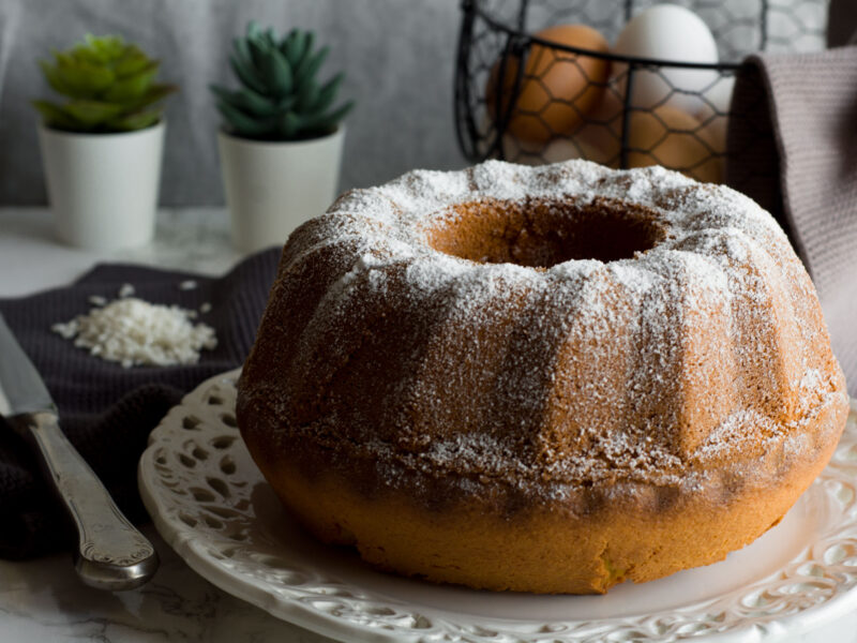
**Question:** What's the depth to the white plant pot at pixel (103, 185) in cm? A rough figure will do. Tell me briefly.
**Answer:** The camera is 95 cm from the white plant pot at pixel (103, 185).

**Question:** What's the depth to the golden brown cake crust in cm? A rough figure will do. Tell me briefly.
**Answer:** The camera is 55 cm from the golden brown cake crust.

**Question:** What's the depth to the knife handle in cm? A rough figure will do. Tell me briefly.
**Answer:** The camera is 59 cm from the knife handle.

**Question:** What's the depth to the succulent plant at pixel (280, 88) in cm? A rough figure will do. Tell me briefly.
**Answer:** The camera is 93 cm from the succulent plant at pixel (280, 88).

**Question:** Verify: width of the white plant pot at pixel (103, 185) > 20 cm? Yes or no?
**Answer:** no

